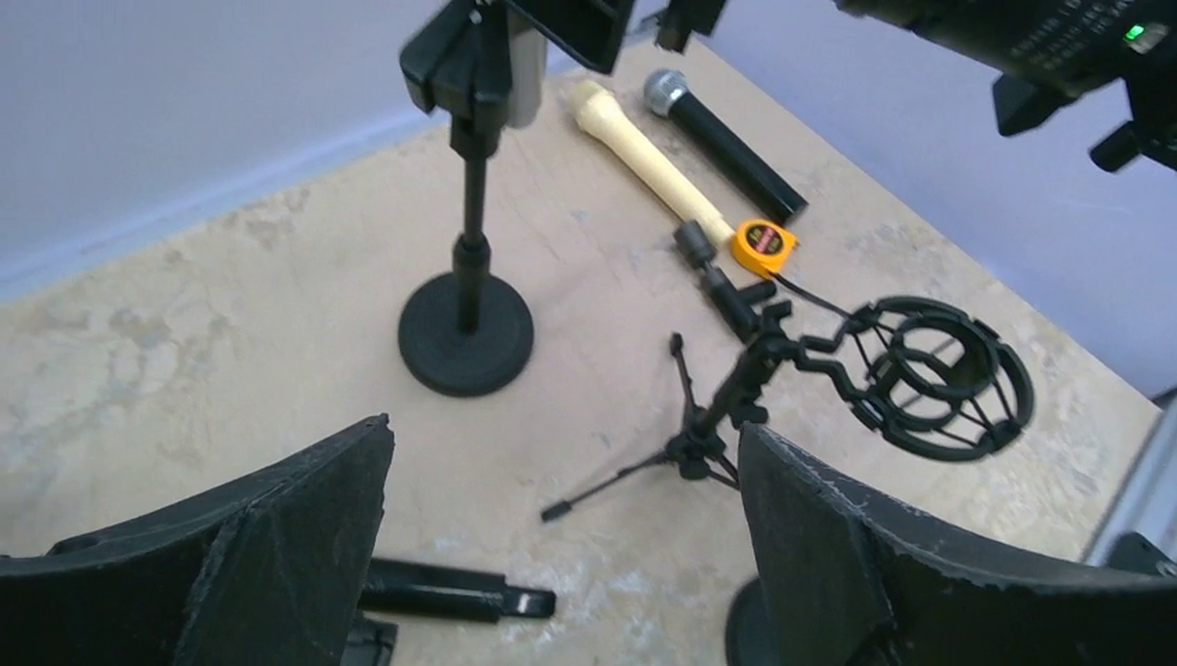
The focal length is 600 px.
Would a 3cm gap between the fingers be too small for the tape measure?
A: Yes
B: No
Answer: A
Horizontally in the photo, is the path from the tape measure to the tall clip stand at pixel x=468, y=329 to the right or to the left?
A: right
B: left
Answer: B
